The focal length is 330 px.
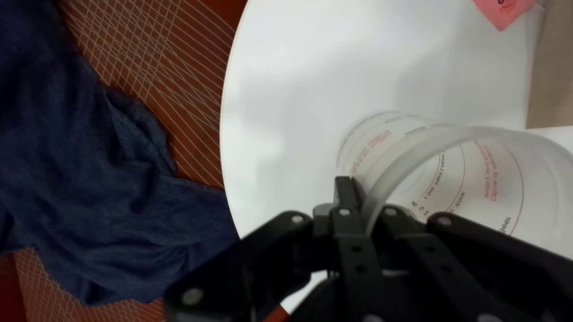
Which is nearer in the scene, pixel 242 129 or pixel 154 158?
pixel 242 129

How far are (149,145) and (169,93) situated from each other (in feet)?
0.325

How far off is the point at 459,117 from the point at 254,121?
0.187m

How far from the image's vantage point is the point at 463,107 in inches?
11.55

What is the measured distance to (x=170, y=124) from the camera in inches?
23.28

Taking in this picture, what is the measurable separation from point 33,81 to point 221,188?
0.343 metres

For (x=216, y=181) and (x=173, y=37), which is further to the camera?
(x=216, y=181)

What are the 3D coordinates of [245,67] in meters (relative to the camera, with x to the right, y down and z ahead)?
(-0.039, -0.086, 0.299)

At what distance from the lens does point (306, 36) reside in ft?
0.942

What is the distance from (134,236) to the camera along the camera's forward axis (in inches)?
24.58

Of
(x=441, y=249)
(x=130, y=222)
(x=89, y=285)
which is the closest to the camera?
(x=441, y=249)

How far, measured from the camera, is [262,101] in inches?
12.11

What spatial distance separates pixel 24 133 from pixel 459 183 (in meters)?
0.628

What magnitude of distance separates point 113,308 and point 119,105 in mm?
465

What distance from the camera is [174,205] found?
0.617m

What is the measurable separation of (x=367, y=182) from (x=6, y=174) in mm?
641

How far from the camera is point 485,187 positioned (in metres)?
0.194

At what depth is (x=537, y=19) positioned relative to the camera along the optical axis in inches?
10.56

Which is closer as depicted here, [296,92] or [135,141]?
[296,92]

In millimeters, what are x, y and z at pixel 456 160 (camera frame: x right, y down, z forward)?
(109, -1, 215)

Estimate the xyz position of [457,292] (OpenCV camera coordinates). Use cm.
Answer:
(4.0, 3.1, 7.8)

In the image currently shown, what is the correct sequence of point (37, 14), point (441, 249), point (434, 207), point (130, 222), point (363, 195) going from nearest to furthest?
point (441, 249)
point (363, 195)
point (434, 207)
point (37, 14)
point (130, 222)

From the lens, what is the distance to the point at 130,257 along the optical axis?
24.91 inches
